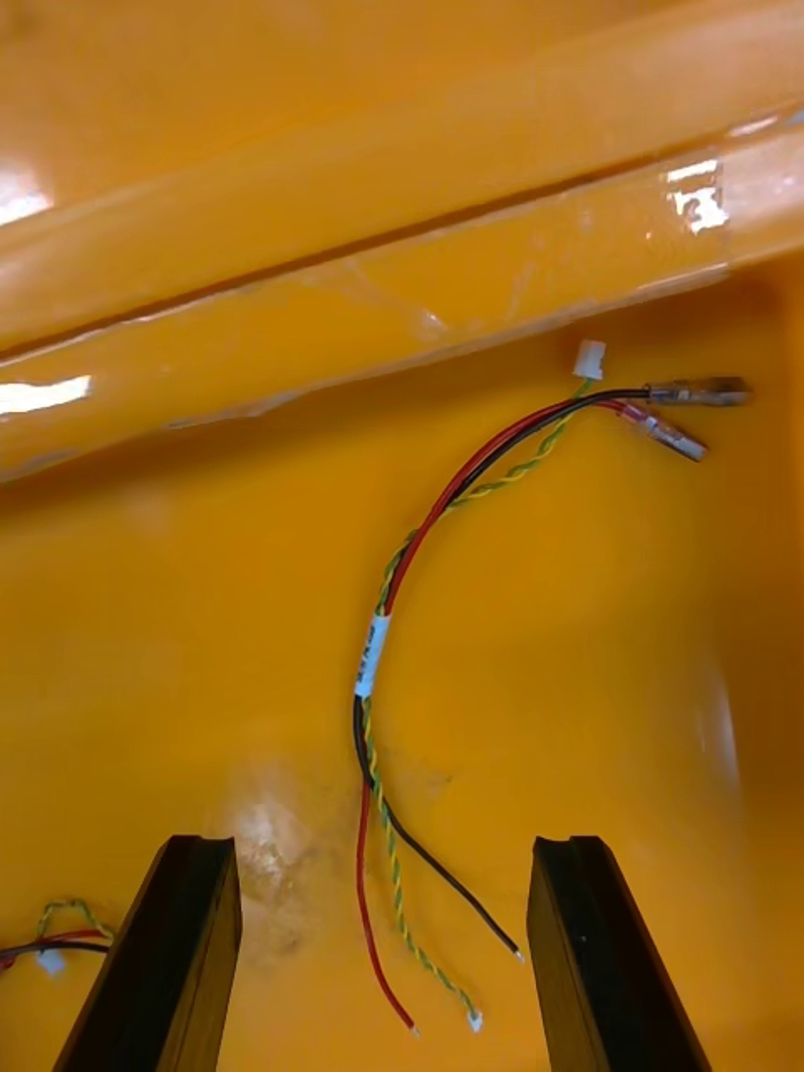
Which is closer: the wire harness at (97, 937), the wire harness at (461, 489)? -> the wire harness at (461, 489)
